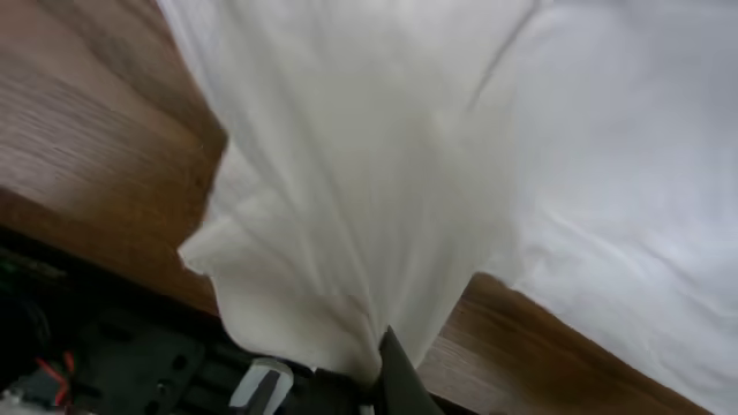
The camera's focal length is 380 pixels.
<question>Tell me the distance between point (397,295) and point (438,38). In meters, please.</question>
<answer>0.143 meters</answer>
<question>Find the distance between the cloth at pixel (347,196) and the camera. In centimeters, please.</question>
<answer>20.9 centimeters</answer>
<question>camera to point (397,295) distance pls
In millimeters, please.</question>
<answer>221 millimeters</answer>
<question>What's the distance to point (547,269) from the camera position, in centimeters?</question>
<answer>23.8 centimeters</answer>
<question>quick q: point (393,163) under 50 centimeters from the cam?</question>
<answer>Yes</answer>
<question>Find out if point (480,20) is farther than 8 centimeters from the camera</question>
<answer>Yes</answer>
